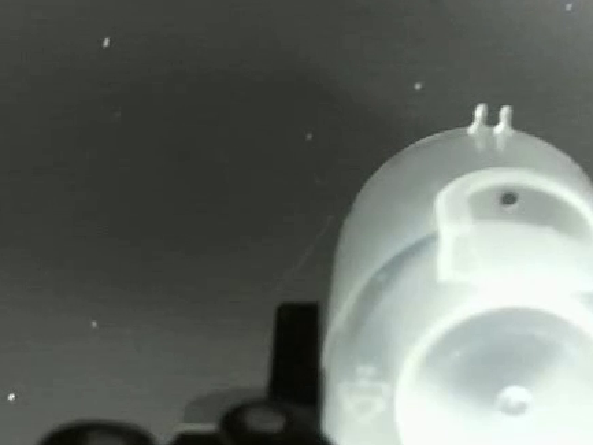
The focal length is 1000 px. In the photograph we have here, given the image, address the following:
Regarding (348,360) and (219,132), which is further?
(219,132)

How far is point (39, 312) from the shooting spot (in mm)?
250

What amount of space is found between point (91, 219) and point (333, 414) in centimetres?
11.2

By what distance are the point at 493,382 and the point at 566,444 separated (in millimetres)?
15

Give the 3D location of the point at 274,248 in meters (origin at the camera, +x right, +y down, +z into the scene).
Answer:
(-0.005, 0.006, 0.243)

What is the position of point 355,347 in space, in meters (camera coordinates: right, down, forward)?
(0.009, 0.018, 0.147)

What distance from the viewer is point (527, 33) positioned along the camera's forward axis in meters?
0.224

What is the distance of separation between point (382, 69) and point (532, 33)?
3.4 cm

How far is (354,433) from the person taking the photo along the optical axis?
147 millimetres

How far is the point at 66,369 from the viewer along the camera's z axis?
25.5 cm

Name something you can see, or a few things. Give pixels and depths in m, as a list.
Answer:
- lid (516, 358): 0.142 m

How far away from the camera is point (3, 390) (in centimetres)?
25.8

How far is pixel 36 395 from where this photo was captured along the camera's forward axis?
0.846 ft

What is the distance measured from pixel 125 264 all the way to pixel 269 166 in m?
0.043

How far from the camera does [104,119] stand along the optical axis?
234mm

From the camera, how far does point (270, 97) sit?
0.756 ft

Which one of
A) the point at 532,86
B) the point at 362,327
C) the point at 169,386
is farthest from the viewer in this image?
the point at 169,386

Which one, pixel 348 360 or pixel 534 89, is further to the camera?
pixel 534 89
